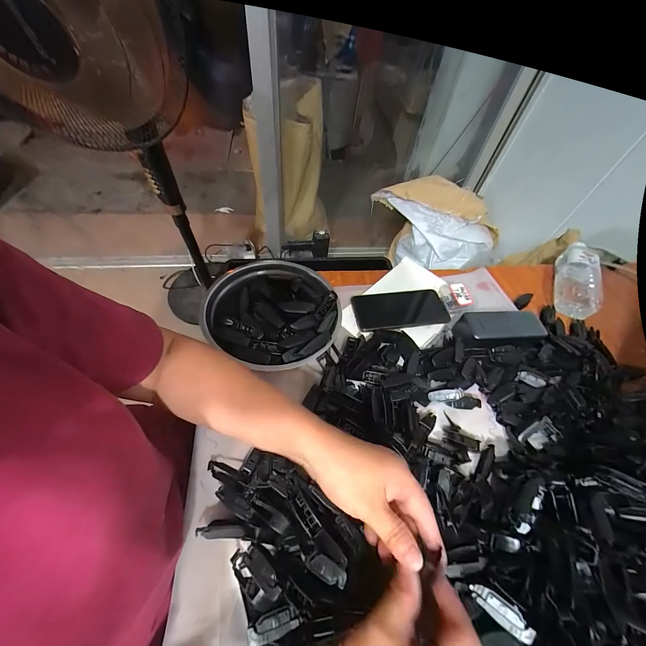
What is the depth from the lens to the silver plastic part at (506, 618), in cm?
24.5
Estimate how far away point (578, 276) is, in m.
0.52
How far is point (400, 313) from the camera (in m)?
0.50
